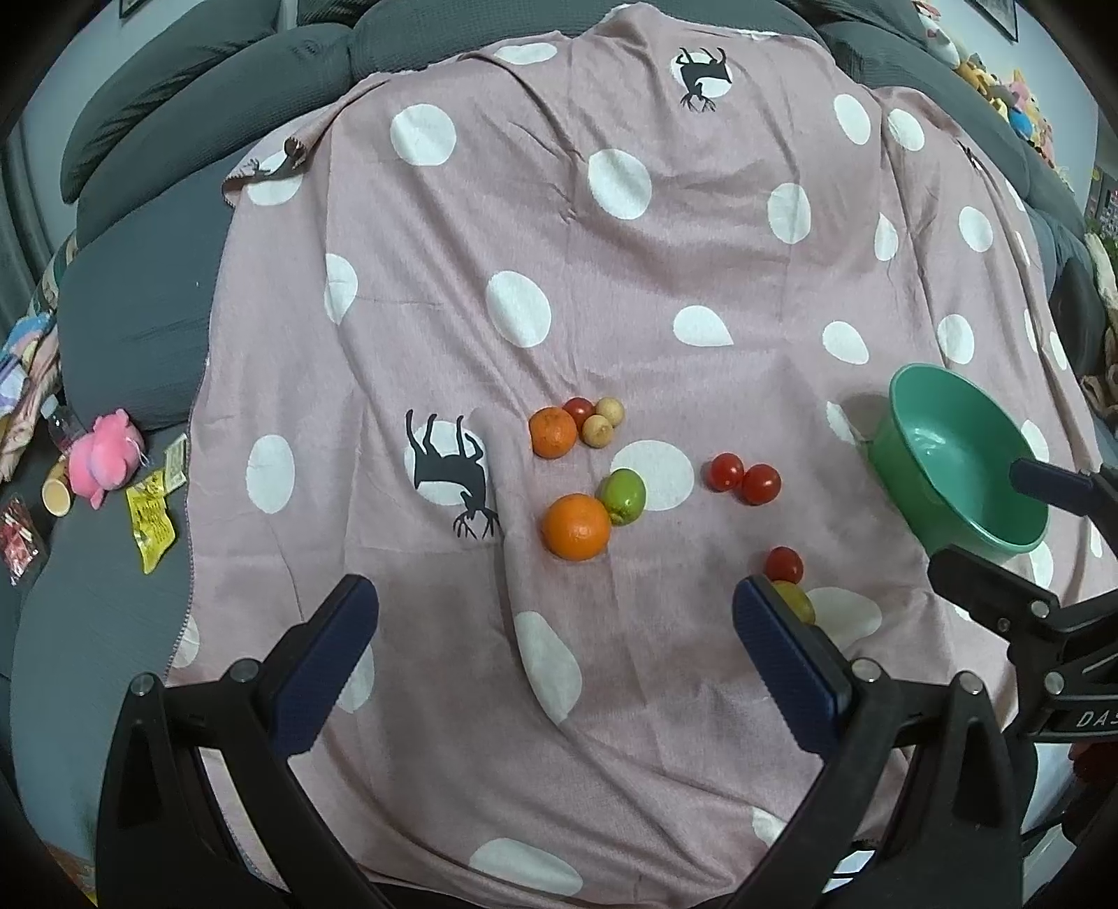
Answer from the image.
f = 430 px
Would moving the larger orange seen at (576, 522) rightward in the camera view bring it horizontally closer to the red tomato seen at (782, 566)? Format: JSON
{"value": "yes"}
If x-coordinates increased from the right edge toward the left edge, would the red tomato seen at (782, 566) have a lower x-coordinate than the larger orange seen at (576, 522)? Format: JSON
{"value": "yes"}
